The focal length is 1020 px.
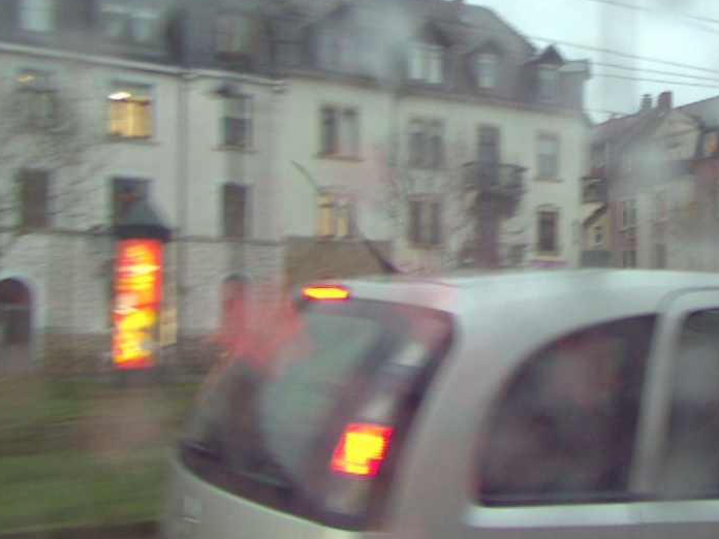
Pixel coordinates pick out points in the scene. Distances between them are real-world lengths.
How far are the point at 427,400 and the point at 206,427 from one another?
0.47 metres

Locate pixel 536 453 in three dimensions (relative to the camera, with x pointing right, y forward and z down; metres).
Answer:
(0.40, 2.25, 0.40)

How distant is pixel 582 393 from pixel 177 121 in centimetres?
3995

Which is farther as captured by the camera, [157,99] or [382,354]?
[157,99]

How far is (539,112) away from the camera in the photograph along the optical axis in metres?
48.2

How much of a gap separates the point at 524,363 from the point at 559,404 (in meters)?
0.12

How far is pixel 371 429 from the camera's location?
2.06 meters

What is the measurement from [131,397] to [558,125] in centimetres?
4832

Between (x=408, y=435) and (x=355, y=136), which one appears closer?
(x=408, y=435)

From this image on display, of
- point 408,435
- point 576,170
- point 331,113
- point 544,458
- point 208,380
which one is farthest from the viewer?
point 576,170

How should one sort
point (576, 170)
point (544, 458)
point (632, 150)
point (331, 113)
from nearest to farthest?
1. point (544, 458)
2. point (632, 150)
3. point (331, 113)
4. point (576, 170)

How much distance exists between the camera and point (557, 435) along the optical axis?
220 centimetres

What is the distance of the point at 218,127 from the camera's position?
4185 centimetres

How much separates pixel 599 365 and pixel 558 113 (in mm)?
47965

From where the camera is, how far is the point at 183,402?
76.5 inches

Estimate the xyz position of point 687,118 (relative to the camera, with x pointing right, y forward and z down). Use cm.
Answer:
(2206, 6645, -975)

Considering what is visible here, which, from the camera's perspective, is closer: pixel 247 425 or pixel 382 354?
pixel 247 425

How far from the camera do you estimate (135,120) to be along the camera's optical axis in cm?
4067

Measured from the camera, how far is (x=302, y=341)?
6.74 feet

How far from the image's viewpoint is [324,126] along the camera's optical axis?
161 feet

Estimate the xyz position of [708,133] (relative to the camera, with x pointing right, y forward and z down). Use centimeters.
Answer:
(2278, 6453, -852)

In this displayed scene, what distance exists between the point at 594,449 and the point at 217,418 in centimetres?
81

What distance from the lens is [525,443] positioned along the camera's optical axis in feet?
7.88
